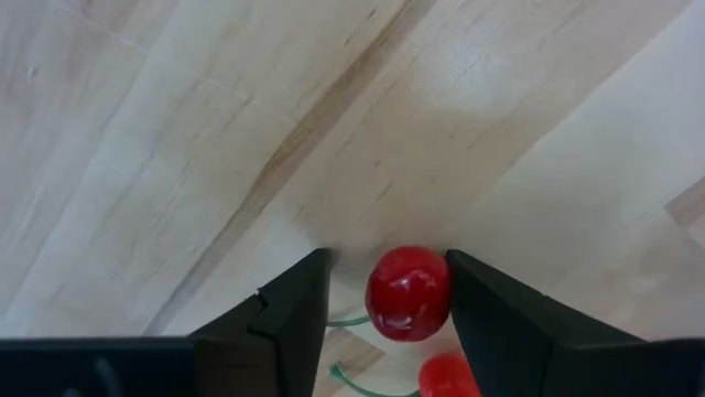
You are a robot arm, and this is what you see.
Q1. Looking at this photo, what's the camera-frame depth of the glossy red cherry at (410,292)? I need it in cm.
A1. approximately 9.1 cm

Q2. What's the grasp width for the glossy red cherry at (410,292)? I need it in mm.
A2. approximately 22 mm

